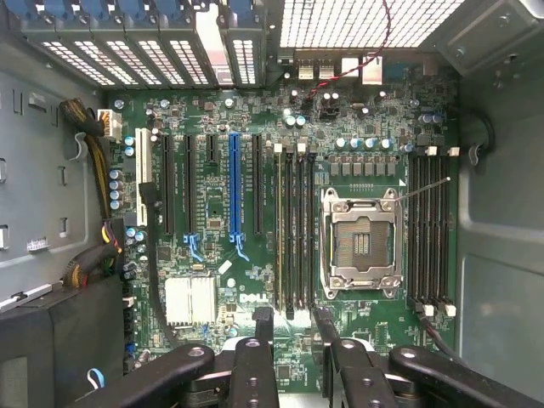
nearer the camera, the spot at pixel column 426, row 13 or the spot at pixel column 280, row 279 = The spot at pixel column 426, row 13
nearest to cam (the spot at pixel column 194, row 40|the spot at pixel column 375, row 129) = The spot at pixel column 194, row 40
